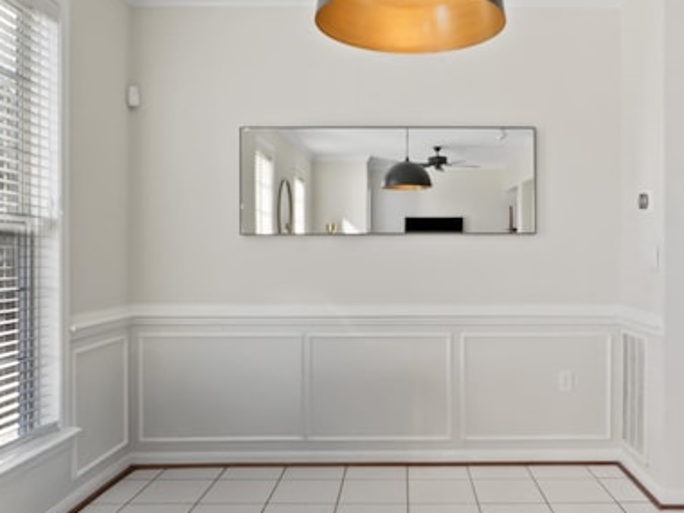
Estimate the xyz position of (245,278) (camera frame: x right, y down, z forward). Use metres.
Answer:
(-0.55, 0.13, 4.05)

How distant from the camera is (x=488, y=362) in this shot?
3918 mm

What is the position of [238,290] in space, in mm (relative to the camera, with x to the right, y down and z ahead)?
(-593, 201, 4052)

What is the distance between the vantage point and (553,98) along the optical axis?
389 centimetres

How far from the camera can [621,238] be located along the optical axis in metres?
3.82

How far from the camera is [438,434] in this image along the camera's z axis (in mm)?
3944

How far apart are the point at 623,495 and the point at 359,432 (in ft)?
4.88

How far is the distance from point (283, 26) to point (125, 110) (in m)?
1.02

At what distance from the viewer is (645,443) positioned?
3.38m

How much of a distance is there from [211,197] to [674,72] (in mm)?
2571

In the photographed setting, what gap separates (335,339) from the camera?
157 inches

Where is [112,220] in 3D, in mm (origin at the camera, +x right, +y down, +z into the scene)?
(-1240, -194, 3869)

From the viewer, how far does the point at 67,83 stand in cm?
337

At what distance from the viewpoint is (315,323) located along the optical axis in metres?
4.00

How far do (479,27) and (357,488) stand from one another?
250 cm

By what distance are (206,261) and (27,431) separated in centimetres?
133

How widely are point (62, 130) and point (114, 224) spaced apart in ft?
2.28

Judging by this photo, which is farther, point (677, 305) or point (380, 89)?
point (380, 89)

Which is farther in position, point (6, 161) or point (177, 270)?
point (177, 270)

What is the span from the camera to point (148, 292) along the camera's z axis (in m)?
4.08

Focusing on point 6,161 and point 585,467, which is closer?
point 6,161
